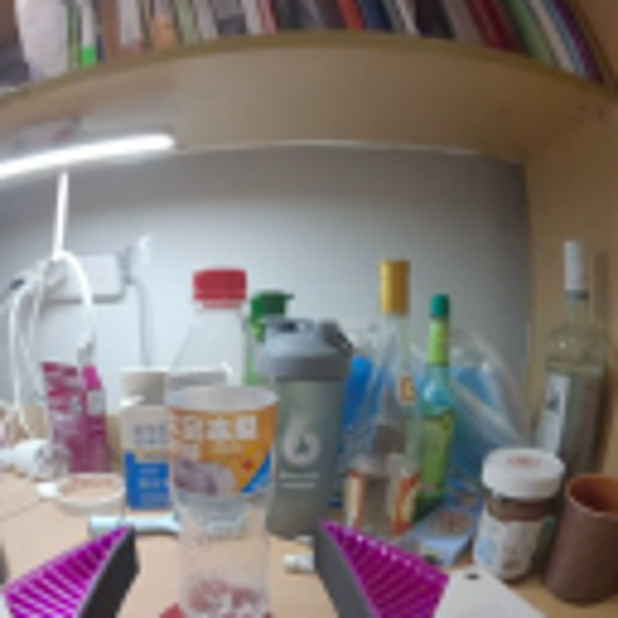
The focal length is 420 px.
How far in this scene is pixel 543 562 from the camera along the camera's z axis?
32.1 cm

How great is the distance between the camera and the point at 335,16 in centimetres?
35.3

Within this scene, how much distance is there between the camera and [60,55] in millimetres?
358

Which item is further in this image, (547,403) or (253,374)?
(547,403)

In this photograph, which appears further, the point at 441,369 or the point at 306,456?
the point at 441,369

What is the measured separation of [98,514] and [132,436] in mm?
103

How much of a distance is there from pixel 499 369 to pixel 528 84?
30.7cm

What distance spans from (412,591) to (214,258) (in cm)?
65.5

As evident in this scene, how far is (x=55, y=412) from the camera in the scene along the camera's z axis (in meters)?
0.51

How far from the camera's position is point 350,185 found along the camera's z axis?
2.242 ft

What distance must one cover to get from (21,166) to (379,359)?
0.46 meters

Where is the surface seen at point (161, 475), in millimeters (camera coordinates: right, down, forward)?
(-166, 190, 436)

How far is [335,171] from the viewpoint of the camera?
0.68 metres

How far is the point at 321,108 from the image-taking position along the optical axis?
0.45m

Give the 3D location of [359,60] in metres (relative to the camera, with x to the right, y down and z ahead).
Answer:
(0.056, -0.226, 0.332)

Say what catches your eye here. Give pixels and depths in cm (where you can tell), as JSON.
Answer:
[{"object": "grey can", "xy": [306, 388], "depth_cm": 38.5}, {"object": "clear glass", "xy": [224, 504]}, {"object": "brown cup", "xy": [605, 533]}, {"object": "light strip", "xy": [55, 161]}, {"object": "white-lidded jar", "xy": [519, 509], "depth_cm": 29.3}, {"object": "tall clear bottle", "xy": [576, 359]}]

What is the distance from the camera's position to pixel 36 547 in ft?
1.00
